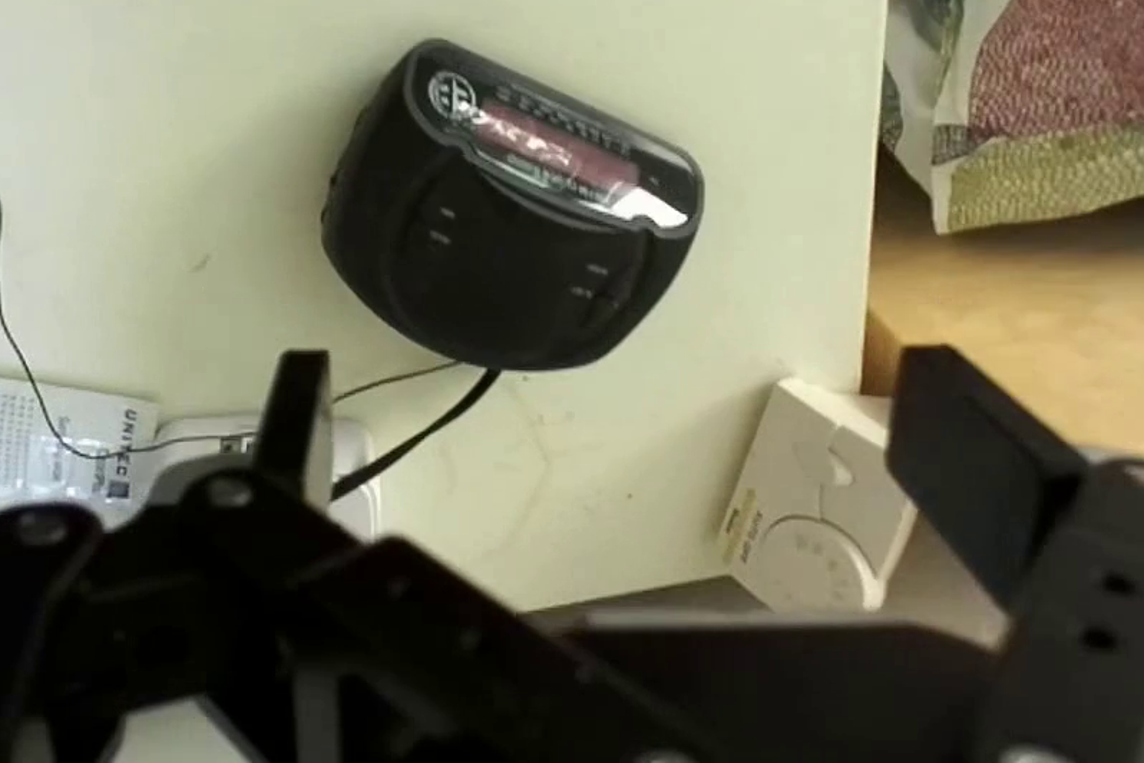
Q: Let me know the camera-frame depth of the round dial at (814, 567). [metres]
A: 0.469 metres
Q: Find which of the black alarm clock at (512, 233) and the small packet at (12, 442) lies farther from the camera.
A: the small packet
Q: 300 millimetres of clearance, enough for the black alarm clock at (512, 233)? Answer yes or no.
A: yes
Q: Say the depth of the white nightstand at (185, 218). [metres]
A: 0.418 metres
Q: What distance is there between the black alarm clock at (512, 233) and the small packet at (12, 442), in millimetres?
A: 240 millimetres
